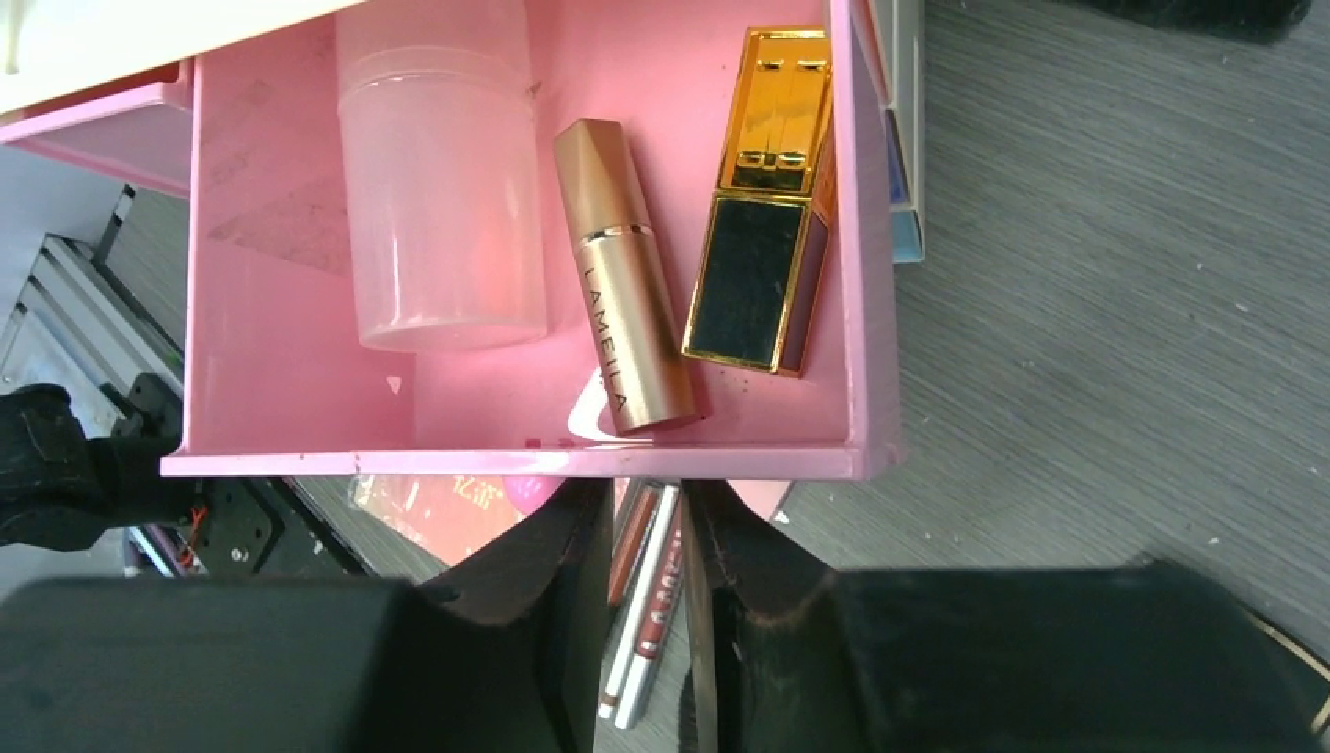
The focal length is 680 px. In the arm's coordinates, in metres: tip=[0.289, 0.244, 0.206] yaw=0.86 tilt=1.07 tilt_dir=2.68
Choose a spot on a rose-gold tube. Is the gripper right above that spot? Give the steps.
Rose-gold tube: at (634, 333)
Where the gripper would land: (642, 467)
Error right in the picture ~ -0.001 m
Error up in the picture ~ 0.031 m
Picture right, in the arm's axes = (cos(yaw), sin(yaw)) = (cos(0.86), sin(0.86)) = (0.652, 0.758)
Picture up, in the arm's axes = (-sin(yaw), cos(yaw)) = (-0.758, 0.652)
Move = error right * picture right + error up * picture up = -0.001 * (0.652, 0.758) + 0.031 * (-0.758, 0.652) = (-0.024, 0.019) m
New position = tip + move = (0.289, 0.244) + (-0.024, 0.019) = (0.265, 0.263) m
Length of the move = sqrt((-0.024)**2 + 0.019**2) = 0.031 m
Lined up (within 0.02 m)? 0.031 >= 0.02, so no
